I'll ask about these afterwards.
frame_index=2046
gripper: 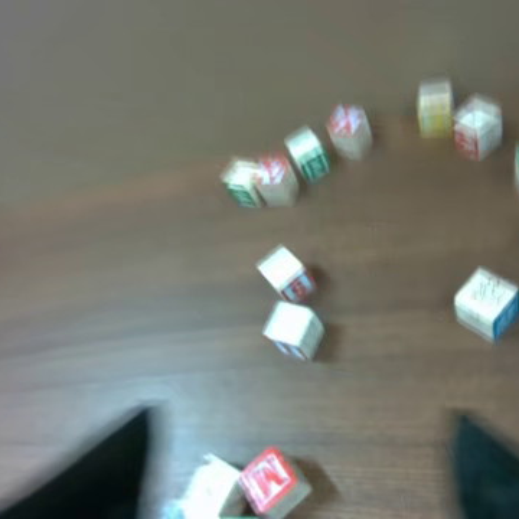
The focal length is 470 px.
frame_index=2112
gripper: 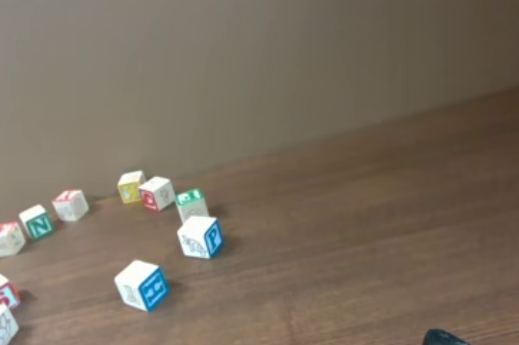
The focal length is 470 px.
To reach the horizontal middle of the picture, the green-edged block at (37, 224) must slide right.
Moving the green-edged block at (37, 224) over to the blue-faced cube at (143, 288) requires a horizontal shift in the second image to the right.
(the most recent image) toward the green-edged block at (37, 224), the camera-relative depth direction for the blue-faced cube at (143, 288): farther
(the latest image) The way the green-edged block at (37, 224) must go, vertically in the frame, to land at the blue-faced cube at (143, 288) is down.
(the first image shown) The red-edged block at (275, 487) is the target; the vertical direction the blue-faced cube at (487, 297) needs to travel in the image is down.
